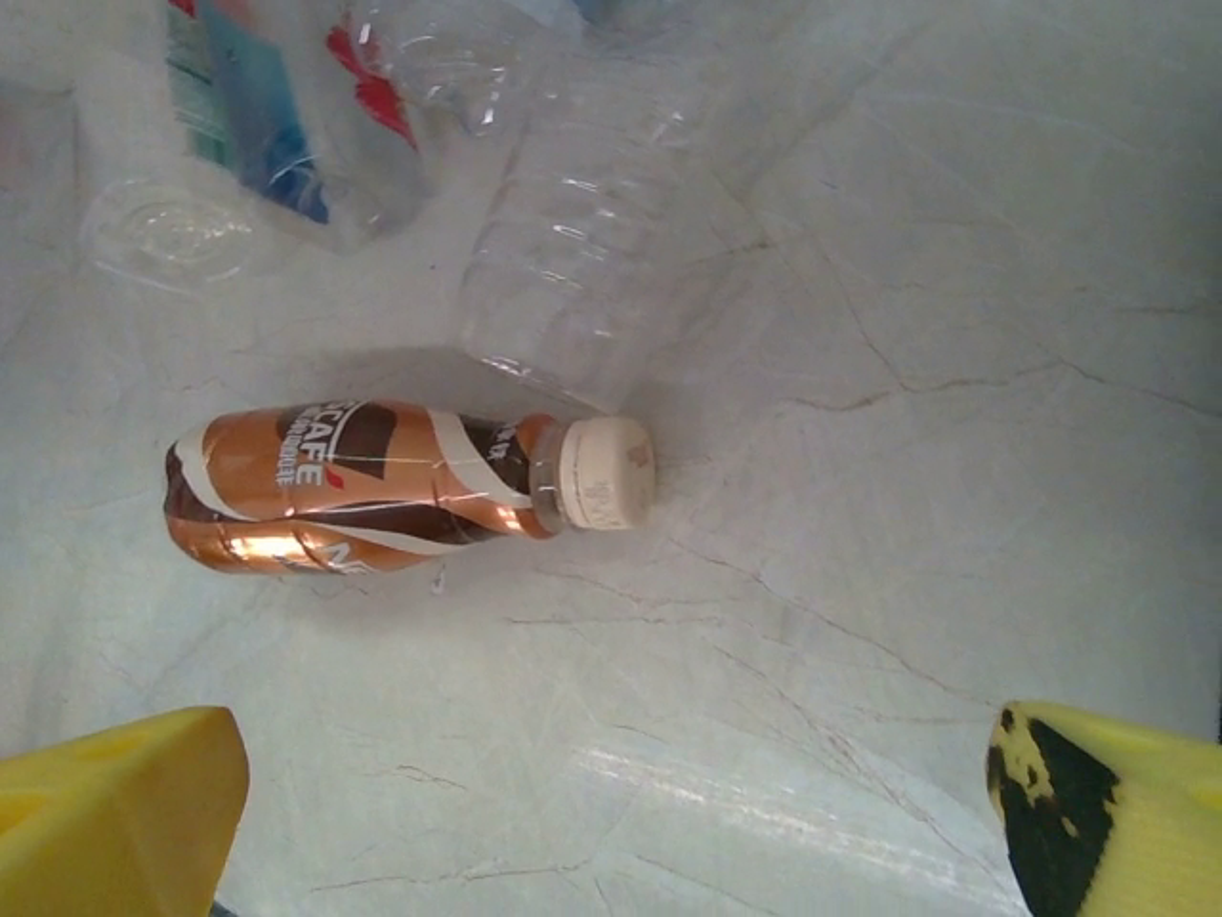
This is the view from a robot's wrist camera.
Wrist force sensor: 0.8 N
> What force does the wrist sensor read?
0.8 N
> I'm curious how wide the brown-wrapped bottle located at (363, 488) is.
My estimate is 5.1 centimetres.
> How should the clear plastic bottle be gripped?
Grip it gently, since its thin plastic walls could crumple under pressure.
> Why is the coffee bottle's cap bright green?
The coffee bottle's cap isn't green; it is off-white.
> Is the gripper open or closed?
The gripper is open, with its yellow fingers spread wide apart.
